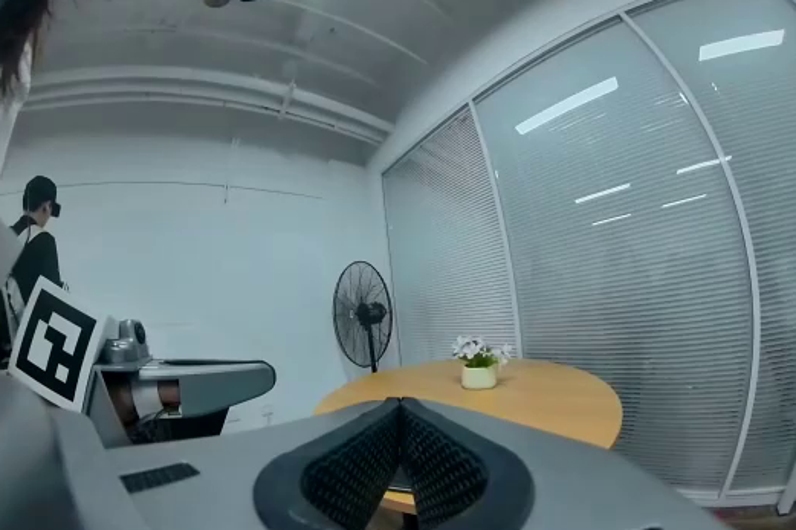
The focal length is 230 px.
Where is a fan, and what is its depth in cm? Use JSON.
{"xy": [362, 307], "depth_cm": 165.4}
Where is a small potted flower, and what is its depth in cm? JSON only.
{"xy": [478, 374], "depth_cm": 75.1}
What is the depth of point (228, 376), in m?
0.13
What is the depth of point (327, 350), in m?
1.80
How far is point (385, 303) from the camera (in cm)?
173.5
